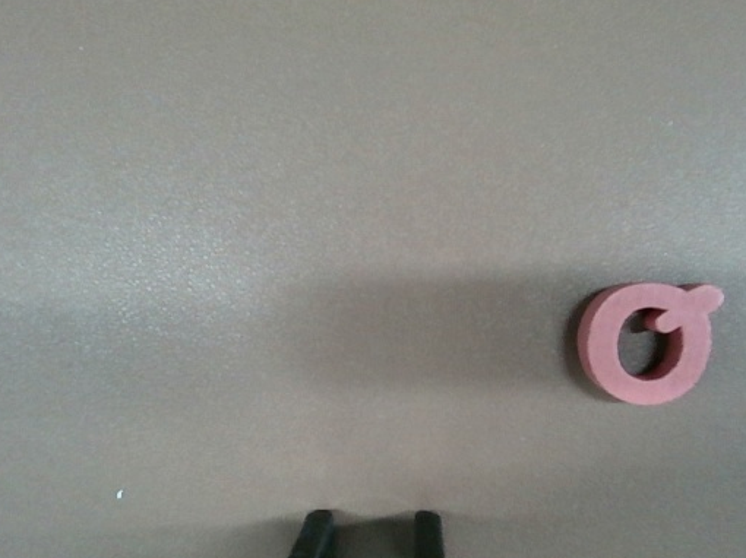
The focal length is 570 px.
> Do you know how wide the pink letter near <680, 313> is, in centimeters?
3.4 cm
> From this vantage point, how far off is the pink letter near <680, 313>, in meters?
0.145 m
